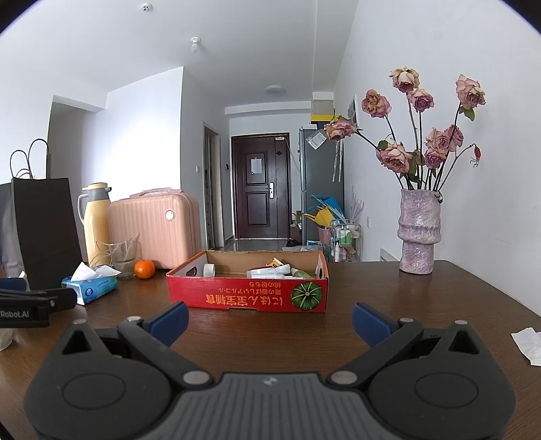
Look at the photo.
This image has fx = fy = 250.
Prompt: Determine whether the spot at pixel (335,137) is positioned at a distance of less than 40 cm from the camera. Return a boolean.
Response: false

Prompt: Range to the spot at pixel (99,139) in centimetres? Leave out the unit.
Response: 284

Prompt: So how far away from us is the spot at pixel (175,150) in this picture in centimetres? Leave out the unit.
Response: 277

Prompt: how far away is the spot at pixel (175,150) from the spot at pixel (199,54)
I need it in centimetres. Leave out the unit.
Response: 126

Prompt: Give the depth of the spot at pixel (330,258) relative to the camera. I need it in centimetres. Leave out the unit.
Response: 245

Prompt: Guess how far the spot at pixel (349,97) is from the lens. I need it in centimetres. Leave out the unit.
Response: 225

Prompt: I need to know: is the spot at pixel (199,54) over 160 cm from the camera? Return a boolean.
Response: true

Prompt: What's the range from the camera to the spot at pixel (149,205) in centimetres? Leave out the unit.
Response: 69

